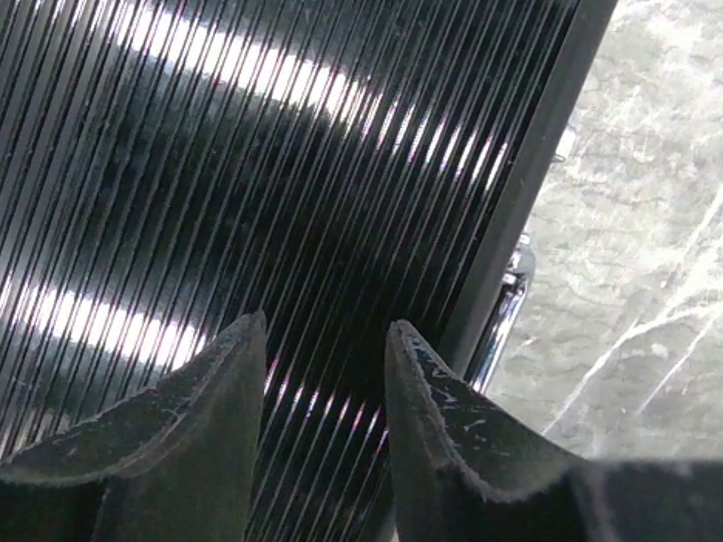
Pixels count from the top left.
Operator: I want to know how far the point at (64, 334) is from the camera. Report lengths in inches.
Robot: 7.5 inches.
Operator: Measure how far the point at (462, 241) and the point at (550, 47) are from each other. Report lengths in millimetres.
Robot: 63 millimetres.
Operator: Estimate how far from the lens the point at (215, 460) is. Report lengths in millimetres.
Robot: 98 millimetres.
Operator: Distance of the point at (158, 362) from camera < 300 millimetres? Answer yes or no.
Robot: Yes.
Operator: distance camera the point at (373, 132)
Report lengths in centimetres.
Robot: 19.2 centimetres.
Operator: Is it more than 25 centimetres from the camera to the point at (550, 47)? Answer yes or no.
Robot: No.
